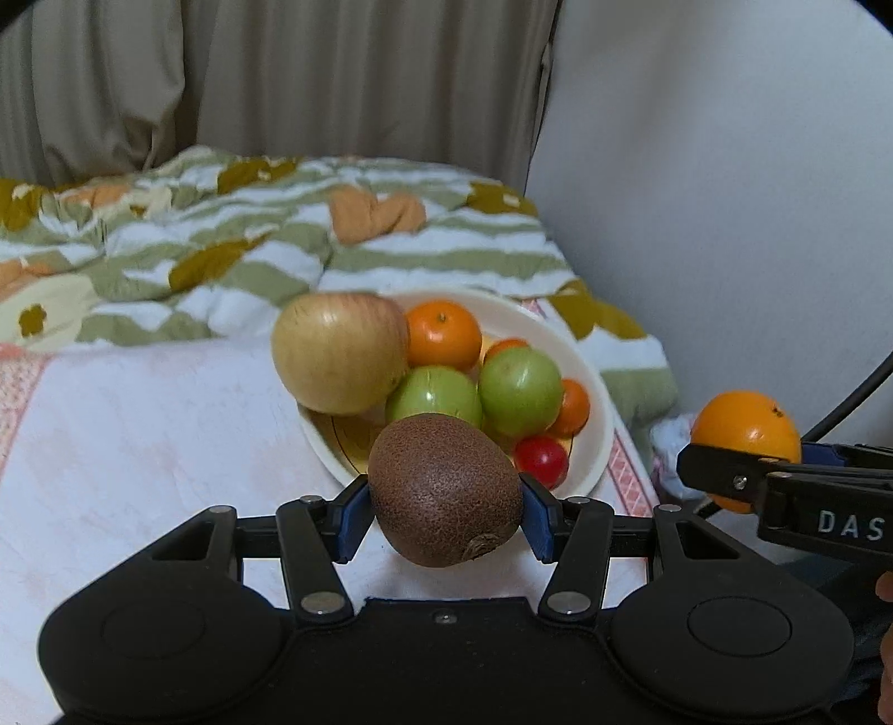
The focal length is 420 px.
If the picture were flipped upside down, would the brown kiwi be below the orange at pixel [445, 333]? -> No
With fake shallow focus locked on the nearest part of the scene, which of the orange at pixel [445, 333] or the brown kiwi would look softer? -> The orange
